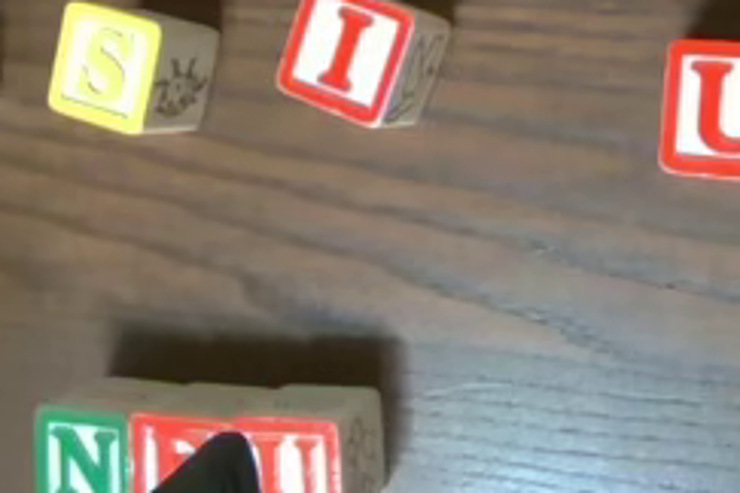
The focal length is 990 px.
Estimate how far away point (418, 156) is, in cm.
27.0
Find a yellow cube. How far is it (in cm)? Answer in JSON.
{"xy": [135, 56], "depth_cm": 25.7}
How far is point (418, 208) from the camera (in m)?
0.271
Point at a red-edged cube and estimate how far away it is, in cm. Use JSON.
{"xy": [738, 83], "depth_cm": 21.9}
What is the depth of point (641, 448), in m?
0.258
